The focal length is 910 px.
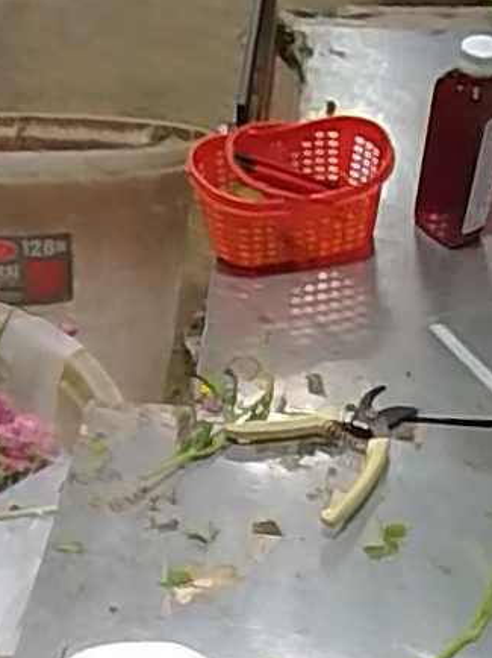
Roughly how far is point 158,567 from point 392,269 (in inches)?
16.53

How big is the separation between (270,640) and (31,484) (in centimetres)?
70.7

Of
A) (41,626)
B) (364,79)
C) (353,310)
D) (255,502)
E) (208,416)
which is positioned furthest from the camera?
(364,79)

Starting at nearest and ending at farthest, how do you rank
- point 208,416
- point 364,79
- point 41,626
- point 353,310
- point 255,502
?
point 41,626, point 255,502, point 208,416, point 353,310, point 364,79

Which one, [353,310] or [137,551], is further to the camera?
[353,310]

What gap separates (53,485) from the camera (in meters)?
1.256

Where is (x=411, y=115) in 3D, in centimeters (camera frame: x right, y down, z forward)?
(20.1, -25.6, 115.5)

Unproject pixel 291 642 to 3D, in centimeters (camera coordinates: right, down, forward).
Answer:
(3.2, 21.7, 61.0)

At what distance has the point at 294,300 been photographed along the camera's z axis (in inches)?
36.05

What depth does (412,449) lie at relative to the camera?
0.756m

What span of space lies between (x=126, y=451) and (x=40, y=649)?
19.3 centimetres

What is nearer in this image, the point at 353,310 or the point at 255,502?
the point at 255,502

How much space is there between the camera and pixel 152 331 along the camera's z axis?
152.7 centimetres

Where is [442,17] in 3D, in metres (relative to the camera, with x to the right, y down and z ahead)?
(0.275, -0.431, 1.344)

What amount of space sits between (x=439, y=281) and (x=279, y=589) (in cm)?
40.1

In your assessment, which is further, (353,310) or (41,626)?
(353,310)

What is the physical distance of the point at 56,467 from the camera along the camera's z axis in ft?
4.180

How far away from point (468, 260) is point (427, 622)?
0.436 metres

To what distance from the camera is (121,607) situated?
63.5 cm

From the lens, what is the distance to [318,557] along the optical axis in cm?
66.2

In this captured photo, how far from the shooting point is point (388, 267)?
36.79 inches

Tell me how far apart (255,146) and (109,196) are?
0.409 metres

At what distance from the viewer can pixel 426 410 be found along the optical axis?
791 millimetres
